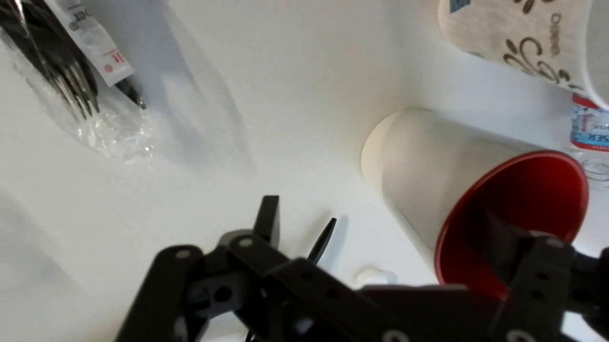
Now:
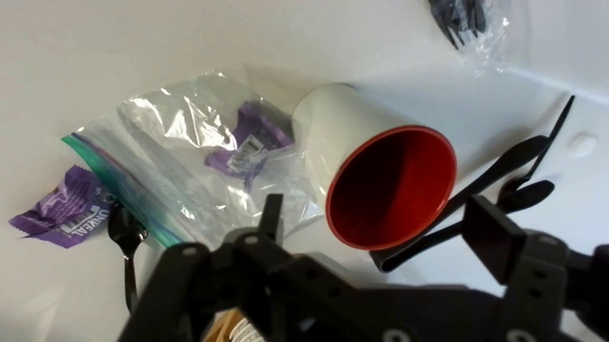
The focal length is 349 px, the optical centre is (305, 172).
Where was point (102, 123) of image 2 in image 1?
out of view
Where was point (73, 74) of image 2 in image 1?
out of view
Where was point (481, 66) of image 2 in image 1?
[163, 145]
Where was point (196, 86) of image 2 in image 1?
out of view
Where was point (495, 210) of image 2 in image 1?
on the gripper
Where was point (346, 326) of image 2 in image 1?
on the gripper
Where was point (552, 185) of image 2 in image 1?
hidden
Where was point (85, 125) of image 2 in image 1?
out of view
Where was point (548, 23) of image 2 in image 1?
[270, 104]
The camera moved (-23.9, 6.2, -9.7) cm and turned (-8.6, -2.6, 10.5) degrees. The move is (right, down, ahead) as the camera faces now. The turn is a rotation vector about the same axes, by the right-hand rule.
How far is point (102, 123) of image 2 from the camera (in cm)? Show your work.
In image 1: out of view, so can't triangulate
Depth ~ 24.3 cm
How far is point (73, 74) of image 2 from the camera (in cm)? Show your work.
In image 1: out of view, so can't triangulate
Depth ~ 22.3 cm
